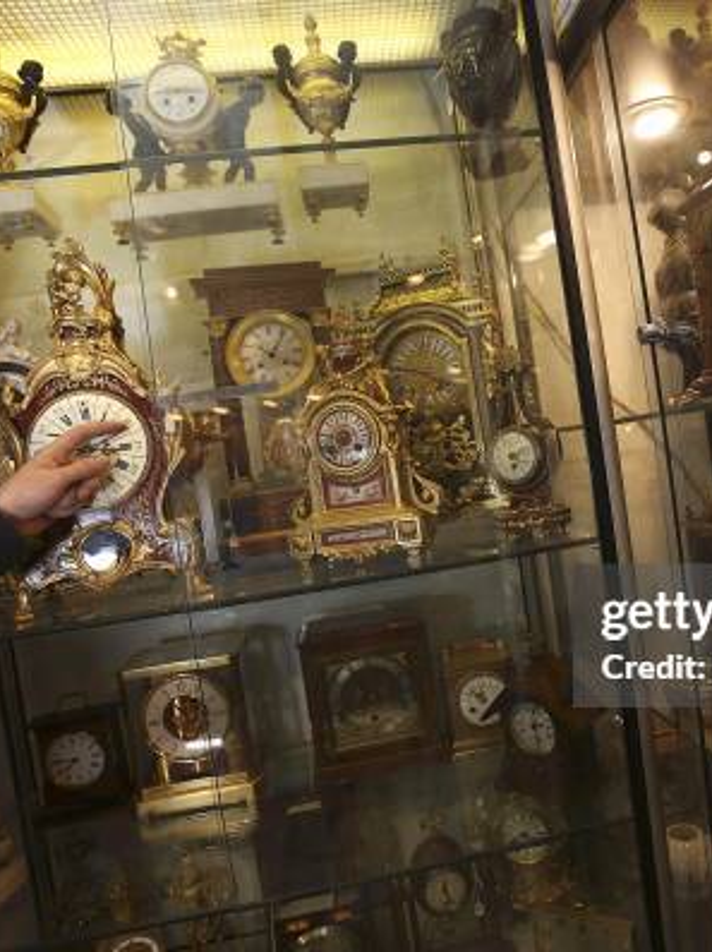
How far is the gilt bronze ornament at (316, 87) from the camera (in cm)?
137.6
